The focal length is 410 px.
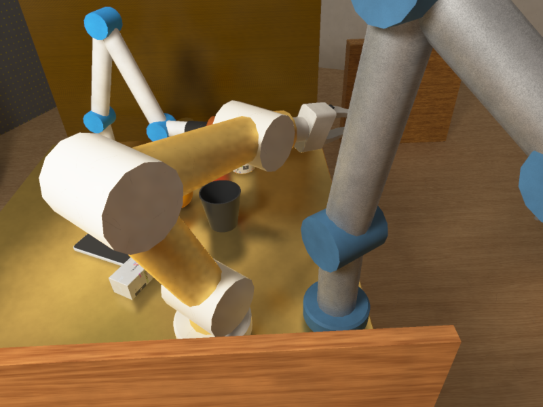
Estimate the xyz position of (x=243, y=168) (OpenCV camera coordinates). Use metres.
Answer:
(-0.075, -0.093, 1.094)

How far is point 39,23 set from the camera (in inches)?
46.42

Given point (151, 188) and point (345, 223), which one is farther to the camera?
point (345, 223)

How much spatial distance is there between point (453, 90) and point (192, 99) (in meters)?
1.772

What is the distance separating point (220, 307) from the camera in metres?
0.601

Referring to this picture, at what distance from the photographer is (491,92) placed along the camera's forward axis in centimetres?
36.1

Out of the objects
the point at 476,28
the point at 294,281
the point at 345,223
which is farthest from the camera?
the point at 294,281

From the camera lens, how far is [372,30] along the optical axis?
0.396 m

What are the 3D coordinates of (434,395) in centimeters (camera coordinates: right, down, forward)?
(18.5, 21.9, 46.8)

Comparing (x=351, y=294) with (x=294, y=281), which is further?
(x=294, y=281)

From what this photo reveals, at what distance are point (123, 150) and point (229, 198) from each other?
53.1 centimetres

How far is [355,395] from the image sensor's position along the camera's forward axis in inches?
18.11

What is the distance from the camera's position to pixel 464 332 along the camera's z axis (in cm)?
151.1

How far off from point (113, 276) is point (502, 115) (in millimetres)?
675

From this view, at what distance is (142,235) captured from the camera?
1.386 ft

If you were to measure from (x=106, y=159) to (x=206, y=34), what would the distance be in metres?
0.938

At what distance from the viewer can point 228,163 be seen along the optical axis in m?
0.587
